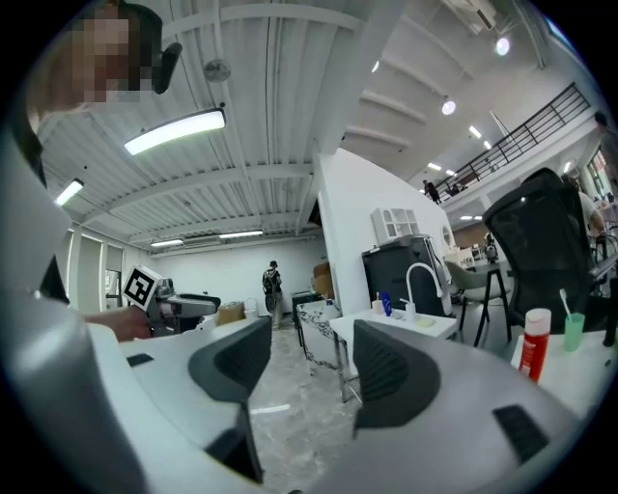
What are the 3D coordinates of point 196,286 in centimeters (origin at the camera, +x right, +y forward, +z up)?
(-371.0, 392.4, -124.6)

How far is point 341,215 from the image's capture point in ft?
4.928

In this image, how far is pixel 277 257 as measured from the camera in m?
4.657

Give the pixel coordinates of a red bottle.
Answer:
(531, 345)

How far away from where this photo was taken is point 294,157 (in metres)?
1.973

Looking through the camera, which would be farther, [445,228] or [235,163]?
[445,228]

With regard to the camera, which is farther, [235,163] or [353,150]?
[353,150]

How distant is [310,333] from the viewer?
4.789 ft

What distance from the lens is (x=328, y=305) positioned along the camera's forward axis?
1.594 meters

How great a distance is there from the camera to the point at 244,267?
4385 mm

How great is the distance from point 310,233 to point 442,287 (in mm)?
4144

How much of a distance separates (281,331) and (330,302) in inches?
95.62

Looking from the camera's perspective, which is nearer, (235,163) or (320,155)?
(320,155)

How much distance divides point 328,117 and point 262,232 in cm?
304.0

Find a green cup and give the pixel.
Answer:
(573, 331)

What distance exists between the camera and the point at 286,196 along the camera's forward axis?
2.947 meters

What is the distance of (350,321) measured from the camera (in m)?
0.966

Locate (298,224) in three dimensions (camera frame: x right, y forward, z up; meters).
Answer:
(-0.330, 3.915, 0.639)

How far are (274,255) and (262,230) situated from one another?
1193 mm
